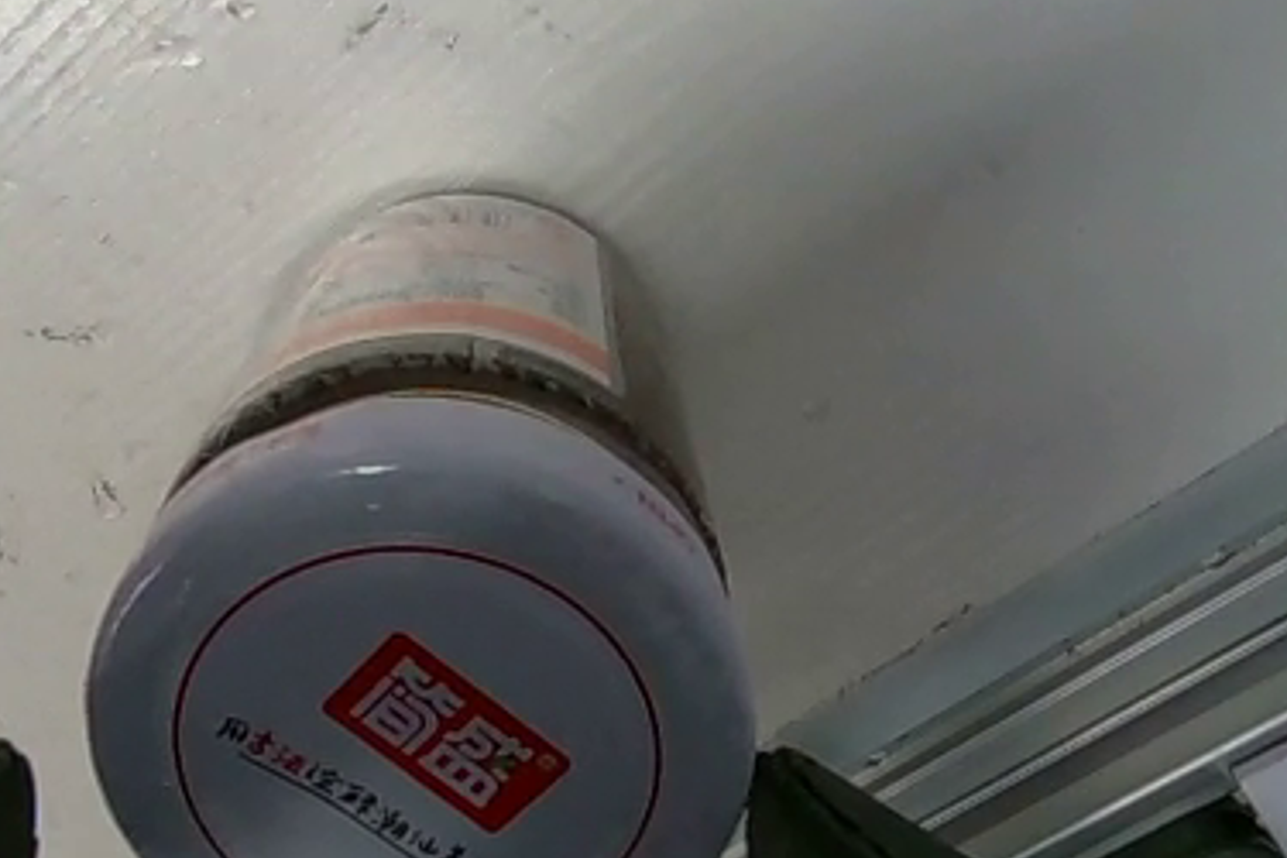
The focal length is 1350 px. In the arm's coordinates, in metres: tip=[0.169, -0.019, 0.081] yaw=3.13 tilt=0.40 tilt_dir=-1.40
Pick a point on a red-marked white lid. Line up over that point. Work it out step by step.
Red-marked white lid: pixel (423, 712)
Going straight down, the gripper lands at: (390, 773)
Offset right in the picture ≈ 0.006 m
Offset up in the picture ≈ 0.023 m
Picture right, in the arm's axes = (cos(yaw), sin(yaw)) = (cos(3.13), sin(3.13)) = (-1.000, 0.012)
Picture up, in the arm's axes = (-sin(yaw), cos(yaw)) = (-0.012, -1.000)
Move = offset right * picture right + offset up * picture up = 0.006 * (-1.000, 0.012) + 0.023 * (-0.012, -1.000) = (-0.006, -0.023) m
Goal = tip + move = (0.169, -0.019) + (-0.006, -0.023) = (0.163, -0.042) m
Distance to move = sqrt((-0.006)^2 + (-0.023)^2) = 0.024 m
Lined up before the move (within 0.02 m)? 0.024 >= 0.02, so no
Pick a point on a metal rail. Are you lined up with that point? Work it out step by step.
Metal rail: pixel (1134, 640)
Going straight down, the gripper lands at: (390, 773)
Offset right in the picture ≈ 0.120 m
Offset up in the picture ≈ -0.029 m (measured in the arm's xy plane; from this camera angle, the point appears above the landing spot)
Picture right, in the arm's axes = (cos(yaw), sin(yaw)) = (cos(3.13), sin(3.13)) = (-1.000, 0.012)
Picture up, in the arm's axes = (-sin(yaw), cos(yaw)) = (-0.012, -1.000)
Move = offset right * picture right + offset up * picture up = 0.120 * (-1.000, 0.012) + (-0.029) * (-0.012, -1.000) = (-0.120, 0.030) m
Goal = tip + move = (0.169, -0.019) + (-0.120, 0.030) = (0.049, 0.011) m
Distance to move = sqrt((-0.120)^2 + 0.030^2) = 0.124 m
Lined up (within 0.02 m)? 0.124 >= 0.02, so no
